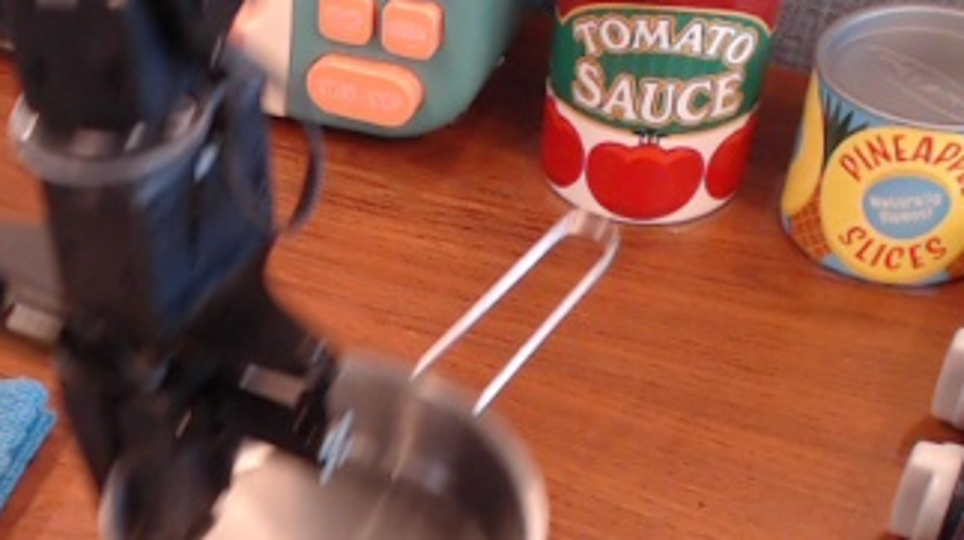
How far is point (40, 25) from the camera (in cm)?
34.3
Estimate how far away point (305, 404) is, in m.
0.383
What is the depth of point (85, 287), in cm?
38.9
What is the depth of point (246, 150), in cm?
38.6
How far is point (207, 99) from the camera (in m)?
0.365
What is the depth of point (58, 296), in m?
0.398
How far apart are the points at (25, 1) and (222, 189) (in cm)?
6.3
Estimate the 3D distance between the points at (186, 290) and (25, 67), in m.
0.060
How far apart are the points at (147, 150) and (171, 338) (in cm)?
4.5
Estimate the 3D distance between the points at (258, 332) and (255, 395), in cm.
1.8
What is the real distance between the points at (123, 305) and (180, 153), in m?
0.041
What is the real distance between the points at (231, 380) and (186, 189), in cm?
4.7
